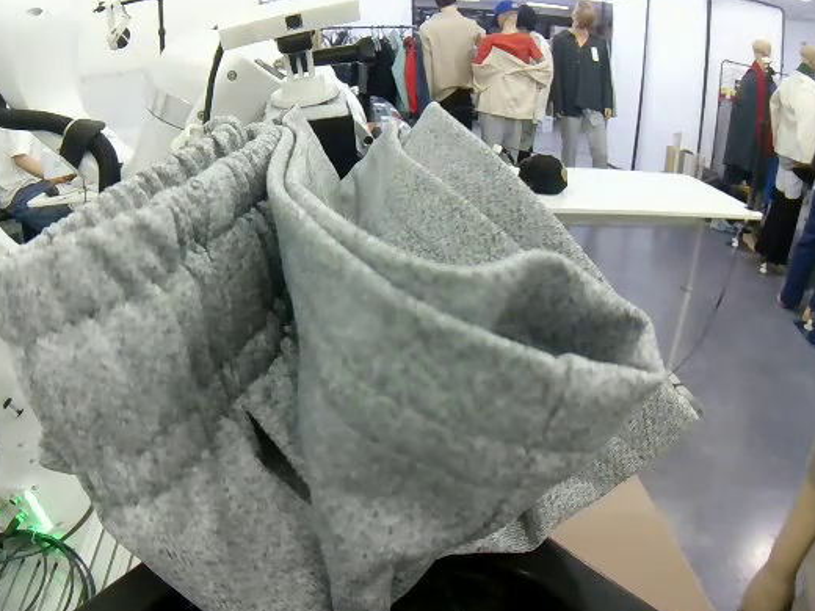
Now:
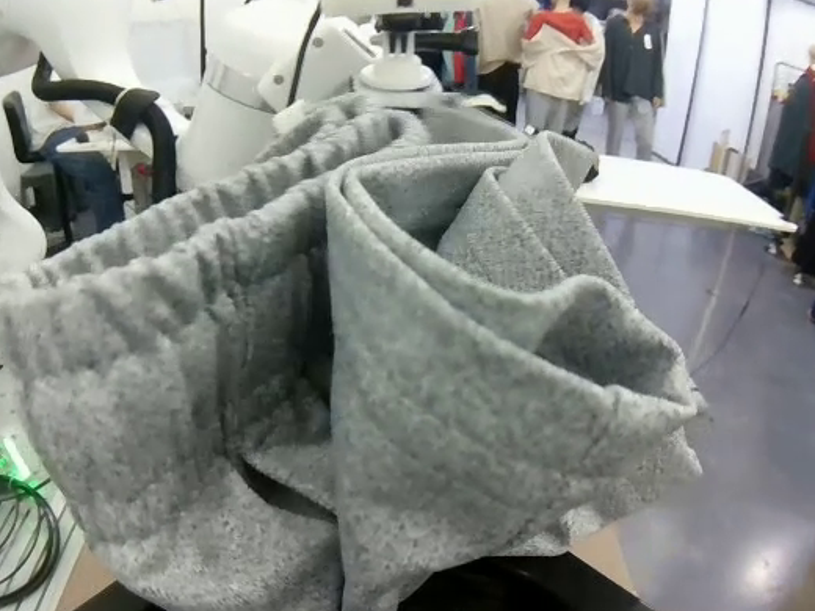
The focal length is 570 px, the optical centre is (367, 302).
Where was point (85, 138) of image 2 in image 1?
[55, 192]
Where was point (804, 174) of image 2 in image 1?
[760, 166]
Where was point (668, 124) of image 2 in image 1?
[620, 133]
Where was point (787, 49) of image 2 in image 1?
[731, 46]
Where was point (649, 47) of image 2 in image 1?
[597, 60]
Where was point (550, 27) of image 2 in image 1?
[500, 49]
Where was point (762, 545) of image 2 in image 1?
[763, 528]
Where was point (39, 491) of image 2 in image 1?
[66, 541]
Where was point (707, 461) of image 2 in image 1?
[702, 448]
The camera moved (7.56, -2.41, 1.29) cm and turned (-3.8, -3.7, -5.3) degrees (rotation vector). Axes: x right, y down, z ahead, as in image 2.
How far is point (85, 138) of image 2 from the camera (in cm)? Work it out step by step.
Same point in image 1: (55, 192)
Lens distortion: too large to triangulate
Depth ≈ 220.7 cm
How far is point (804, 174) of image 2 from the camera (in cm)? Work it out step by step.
Same point in image 1: (760, 166)
Lens distortion: too large to triangulate
Depth ≈ 296.8 cm
